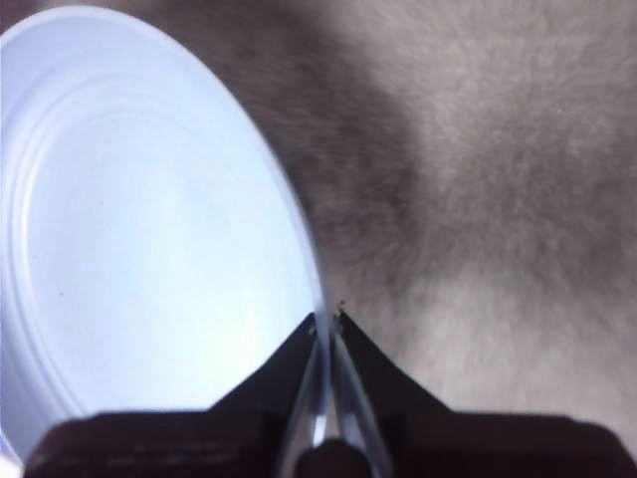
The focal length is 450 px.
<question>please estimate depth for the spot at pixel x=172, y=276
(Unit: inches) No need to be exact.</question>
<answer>Close to 7 inches.</answer>
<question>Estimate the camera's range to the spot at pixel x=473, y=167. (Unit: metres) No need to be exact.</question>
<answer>Approximately 0.14 metres.</answer>
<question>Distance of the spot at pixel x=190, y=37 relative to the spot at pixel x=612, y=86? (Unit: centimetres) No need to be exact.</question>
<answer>The distance is about 14 centimetres.</answer>
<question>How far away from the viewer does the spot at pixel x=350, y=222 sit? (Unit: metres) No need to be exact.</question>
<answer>Approximately 0.16 metres.</answer>
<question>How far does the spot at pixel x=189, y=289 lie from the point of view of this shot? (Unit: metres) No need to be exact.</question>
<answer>Depth: 0.17 metres.</answer>
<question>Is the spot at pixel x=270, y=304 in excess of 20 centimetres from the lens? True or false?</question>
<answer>False</answer>
